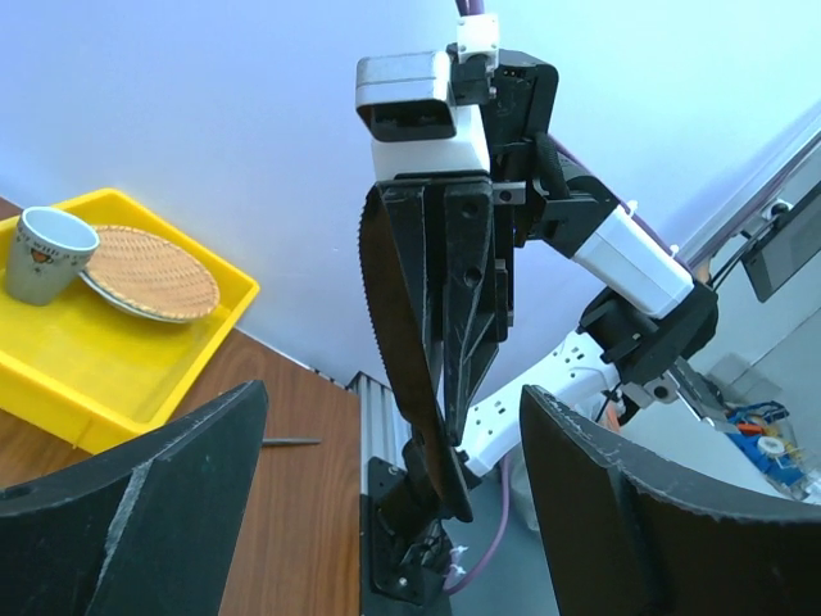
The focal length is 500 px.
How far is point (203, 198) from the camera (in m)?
0.715
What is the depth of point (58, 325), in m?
0.530
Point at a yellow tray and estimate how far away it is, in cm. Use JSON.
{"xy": [98, 375], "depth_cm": 51.4}
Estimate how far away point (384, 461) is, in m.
0.712
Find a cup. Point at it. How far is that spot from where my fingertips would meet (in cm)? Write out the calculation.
Where the fingertips would meet: at (391, 394), depth ≈ 14.8 cm
Cup: at (53, 244), depth ≈ 48.4 cm
Forward = object depth − fingertip depth = 48.4 − 14.8 = 33.6 cm
Right of the fingertips ≈ -35.0 cm
Down from the fingertips ≈ -9.1 cm
Distance = √(forward² + right² + down²) = √(33.6² + (-35.0)² + (-9.1)²) = 49.4 cm
